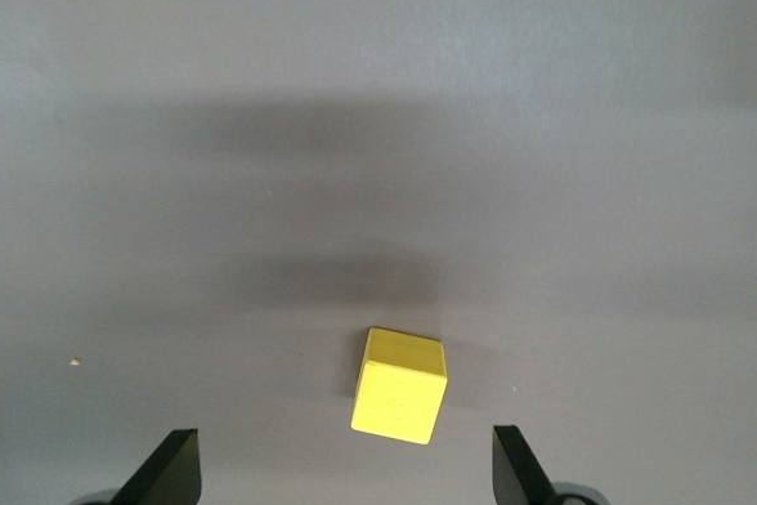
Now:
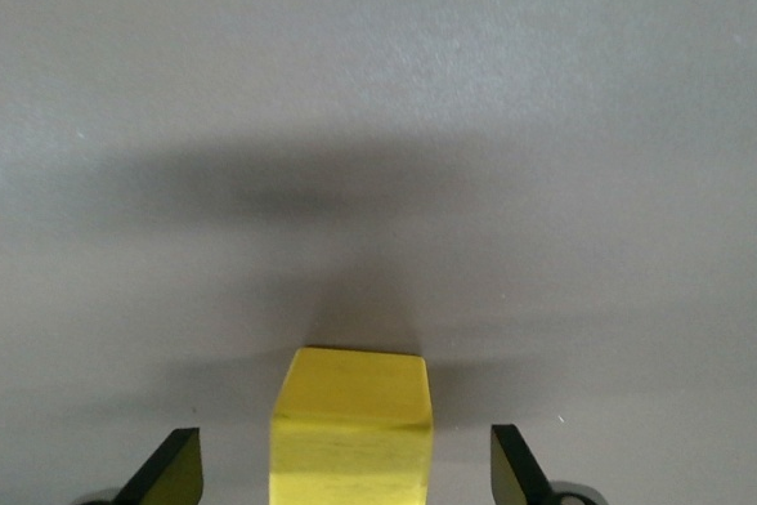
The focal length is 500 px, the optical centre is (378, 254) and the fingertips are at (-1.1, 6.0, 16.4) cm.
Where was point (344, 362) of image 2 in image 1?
[397, 340]
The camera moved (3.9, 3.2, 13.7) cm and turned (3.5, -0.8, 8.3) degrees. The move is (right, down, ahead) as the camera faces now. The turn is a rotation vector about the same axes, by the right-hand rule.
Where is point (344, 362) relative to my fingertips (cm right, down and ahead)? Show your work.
Match in image 1: (397, 340)
Lens distortion: small
Corrected for the turn = (397, 340) rotated by (-3.5, 0.8, -8.3) degrees = (419, 368)
Parallax in x = 419 - 344 = 75 px
Pixels from centre = 419 - 378 = 41 px
Depth = (focal length * move right - pixels from centre * move ahead) / parallax = (500 * 3.9 - 41 * 13.7) / 75 = (1950 - 561.7) / 75 = 1388.3 / 75 = 18.5 cm
Right of the camera = (x - centre x) * depth / focal length = (344 - 378) * 18.5 / 500 = -1.3 cm
Down from the camera = (y - centre y) * depth / focal length = (362 - 254) * 18.5 / 500 = 4.0 cm
Offset = (right, down, depth) - fingertips = (-1.3, 4.0, 18.5) - (-1.1, 6.0, 16.4) = (-0.2, -2.0, 2.1) cm
Would the fingertips close on that exact spot? no
